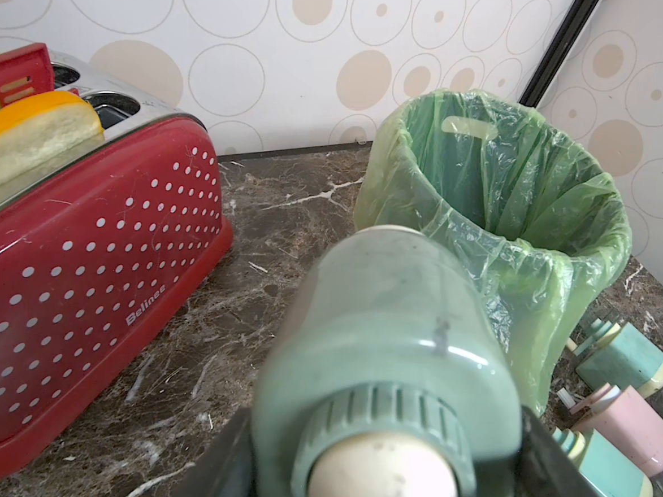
[request] Determine the distance from point (185, 186) to the pale green pencil sharpener at (389, 321). Give it in meters.
[reply] Approx. 0.318 m.
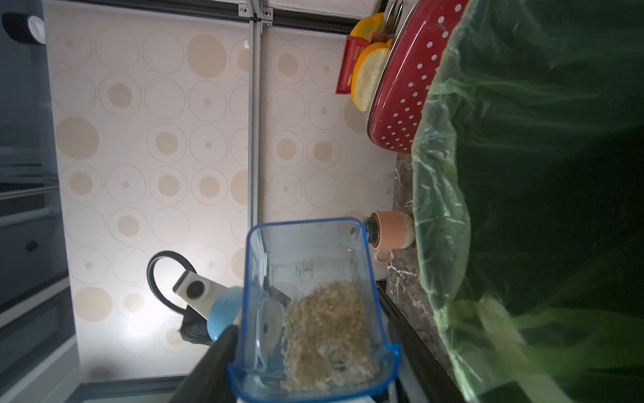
[request] Determine the distance from point (490, 317) to point (521, 298). Give it in meters.
[reply] Approx. 0.025 m.
